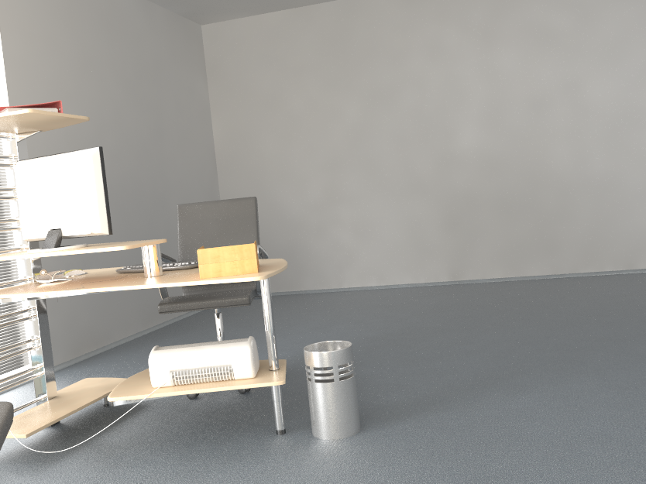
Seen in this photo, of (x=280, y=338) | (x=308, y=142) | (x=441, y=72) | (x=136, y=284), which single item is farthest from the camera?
(x=308, y=142)

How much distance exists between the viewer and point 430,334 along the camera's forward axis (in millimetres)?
4679

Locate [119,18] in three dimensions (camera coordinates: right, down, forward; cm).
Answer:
(-175, -193, 588)

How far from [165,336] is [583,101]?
435 centimetres

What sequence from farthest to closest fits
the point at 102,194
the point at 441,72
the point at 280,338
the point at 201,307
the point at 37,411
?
the point at 441,72, the point at 280,338, the point at 201,307, the point at 37,411, the point at 102,194

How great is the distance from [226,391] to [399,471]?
1.54m

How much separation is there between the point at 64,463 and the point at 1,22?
3.06m

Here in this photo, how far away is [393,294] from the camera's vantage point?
260 inches

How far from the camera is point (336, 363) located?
284cm

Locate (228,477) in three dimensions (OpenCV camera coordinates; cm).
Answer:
(-35, 87, 258)

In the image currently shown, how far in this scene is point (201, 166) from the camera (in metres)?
7.15

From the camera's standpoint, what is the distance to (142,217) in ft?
19.7

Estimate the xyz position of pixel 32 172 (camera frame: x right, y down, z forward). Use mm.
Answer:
(-1286, -309, 3052)

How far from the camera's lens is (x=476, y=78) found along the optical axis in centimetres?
666

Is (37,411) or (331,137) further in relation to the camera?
(331,137)

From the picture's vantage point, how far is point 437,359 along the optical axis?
13.0 ft

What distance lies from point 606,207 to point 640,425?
419 centimetres

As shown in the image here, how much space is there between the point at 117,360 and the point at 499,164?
157 inches

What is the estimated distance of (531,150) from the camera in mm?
6582

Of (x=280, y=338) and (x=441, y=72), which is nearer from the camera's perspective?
(x=280, y=338)

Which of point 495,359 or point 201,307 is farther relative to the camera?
point 495,359

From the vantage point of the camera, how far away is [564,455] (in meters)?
2.45

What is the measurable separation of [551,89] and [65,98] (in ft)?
14.2
